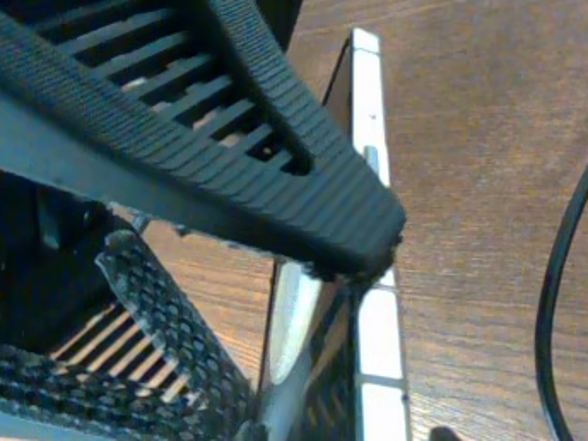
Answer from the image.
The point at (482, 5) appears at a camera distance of 24.3 cm.
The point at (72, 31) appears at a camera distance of 7.8 cm.
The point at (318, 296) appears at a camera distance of 8.9 cm.
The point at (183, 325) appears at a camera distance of 14.4 cm.
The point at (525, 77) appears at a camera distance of 21.6 cm.
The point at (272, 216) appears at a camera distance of 7.2 cm.
